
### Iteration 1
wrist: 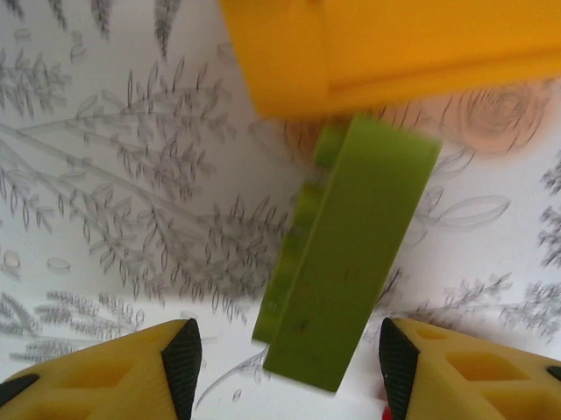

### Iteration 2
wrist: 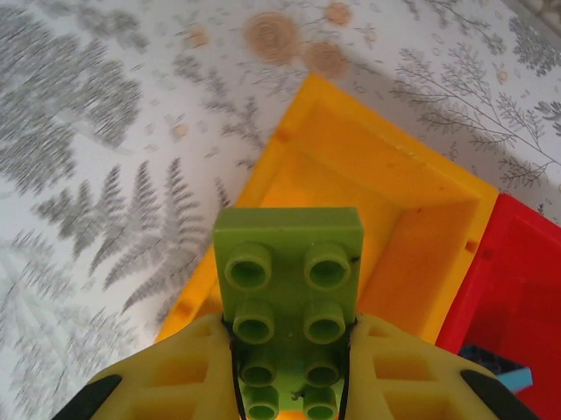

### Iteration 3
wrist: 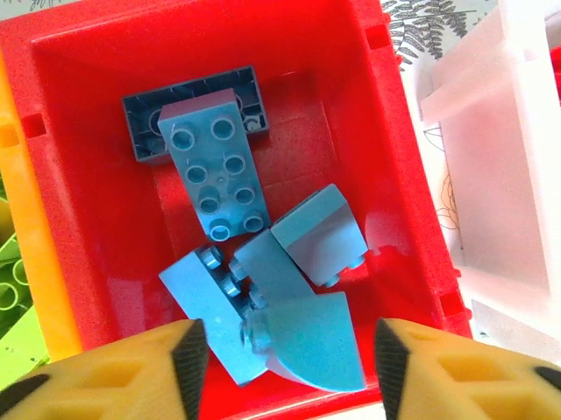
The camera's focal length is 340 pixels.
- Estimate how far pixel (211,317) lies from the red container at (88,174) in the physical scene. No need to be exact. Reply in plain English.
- The distance is about 8 cm.
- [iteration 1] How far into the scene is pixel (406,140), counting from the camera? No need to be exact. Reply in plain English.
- That's 7 cm.
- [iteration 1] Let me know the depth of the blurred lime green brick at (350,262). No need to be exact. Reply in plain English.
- Somewhere near 8 cm.
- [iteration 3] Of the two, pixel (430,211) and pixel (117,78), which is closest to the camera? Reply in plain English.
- Pixel (430,211) is closer.
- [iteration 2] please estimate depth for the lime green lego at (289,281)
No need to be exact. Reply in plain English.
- Looks like 8 cm.
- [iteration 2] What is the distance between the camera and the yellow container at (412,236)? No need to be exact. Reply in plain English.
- Estimated at 22 cm.
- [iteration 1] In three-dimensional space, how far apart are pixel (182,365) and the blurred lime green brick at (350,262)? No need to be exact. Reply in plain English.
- Straight line: 5 cm.
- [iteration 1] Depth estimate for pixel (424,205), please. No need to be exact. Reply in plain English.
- Close to 10 cm.
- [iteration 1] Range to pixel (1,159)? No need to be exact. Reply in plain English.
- 11 cm or so.
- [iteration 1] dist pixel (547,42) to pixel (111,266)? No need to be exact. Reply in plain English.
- About 13 cm, straight-line.
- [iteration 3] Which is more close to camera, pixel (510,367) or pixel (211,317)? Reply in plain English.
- Pixel (510,367), I think.
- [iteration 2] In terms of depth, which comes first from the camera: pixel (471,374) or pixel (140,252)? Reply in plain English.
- Pixel (471,374), it seems.
